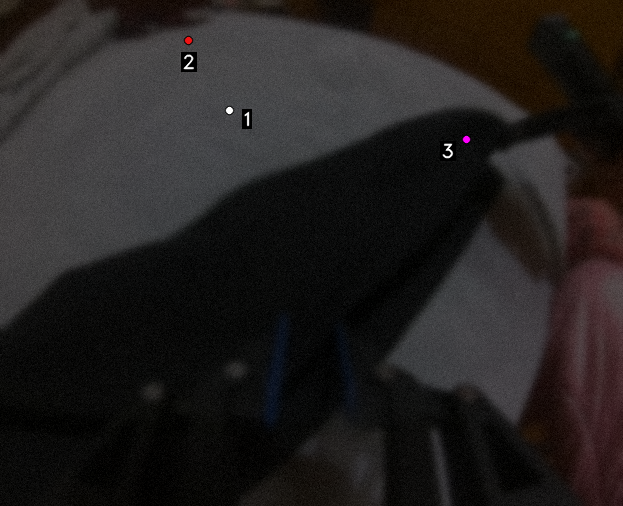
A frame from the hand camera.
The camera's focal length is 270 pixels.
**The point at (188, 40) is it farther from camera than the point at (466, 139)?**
Yes

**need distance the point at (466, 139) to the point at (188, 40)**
About 70.1 centimetres

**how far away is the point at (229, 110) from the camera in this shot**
About 24.2 centimetres

